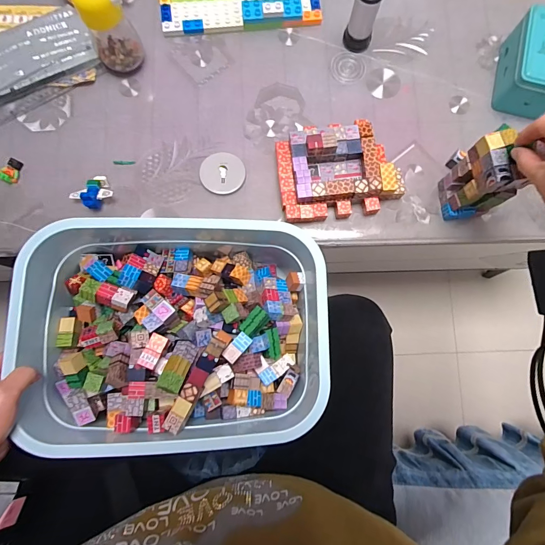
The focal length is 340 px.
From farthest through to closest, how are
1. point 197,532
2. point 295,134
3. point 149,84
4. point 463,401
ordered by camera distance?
1. point 463,401
2. point 149,84
3. point 295,134
4. point 197,532

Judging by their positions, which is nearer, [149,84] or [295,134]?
[295,134]

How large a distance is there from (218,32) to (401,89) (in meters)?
0.304

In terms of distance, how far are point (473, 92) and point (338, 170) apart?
27.0 centimetres

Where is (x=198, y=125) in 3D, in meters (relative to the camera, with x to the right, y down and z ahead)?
(-0.112, -0.223, 0.528)

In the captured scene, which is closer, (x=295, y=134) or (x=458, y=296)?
(x=295, y=134)

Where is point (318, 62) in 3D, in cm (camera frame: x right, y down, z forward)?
(7.4, -33.7, 55.2)

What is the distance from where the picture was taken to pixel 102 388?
431mm

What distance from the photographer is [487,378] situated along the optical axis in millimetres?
863

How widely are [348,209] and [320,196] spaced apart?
1.82 inches

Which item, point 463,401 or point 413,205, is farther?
point 463,401

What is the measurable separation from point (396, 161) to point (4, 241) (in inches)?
23.28

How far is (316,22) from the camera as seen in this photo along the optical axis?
553 mm

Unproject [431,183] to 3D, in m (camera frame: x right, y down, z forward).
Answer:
(0.246, -0.137, 0.521)

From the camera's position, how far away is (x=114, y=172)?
0.511 m

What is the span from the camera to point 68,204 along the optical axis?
50.7 centimetres

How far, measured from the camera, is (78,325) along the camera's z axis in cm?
47.7

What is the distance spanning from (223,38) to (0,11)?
13.35 inches

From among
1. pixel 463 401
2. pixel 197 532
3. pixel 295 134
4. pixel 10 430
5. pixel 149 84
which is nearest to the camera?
pixel 197 532

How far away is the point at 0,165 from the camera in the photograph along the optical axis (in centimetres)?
50.0

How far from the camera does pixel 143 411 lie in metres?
0.420

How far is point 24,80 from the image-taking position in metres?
0.511

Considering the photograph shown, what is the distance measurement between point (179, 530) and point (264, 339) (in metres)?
0.233
